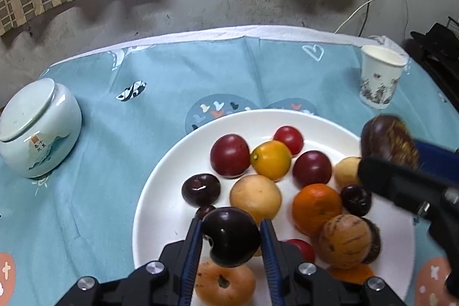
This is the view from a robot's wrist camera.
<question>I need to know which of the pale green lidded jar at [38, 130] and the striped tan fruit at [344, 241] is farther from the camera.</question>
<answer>the pale green lidded jar</answer>
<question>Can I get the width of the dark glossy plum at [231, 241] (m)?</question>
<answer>0.026 m</answer>
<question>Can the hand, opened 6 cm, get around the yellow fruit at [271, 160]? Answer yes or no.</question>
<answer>yes</answer>
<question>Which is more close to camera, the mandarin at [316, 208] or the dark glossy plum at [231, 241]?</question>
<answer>the dark glossy plum</answer>
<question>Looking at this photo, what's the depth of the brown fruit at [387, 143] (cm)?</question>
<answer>9.0 cm</answer>
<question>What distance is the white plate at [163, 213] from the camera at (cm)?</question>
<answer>19.7 cm</answer>
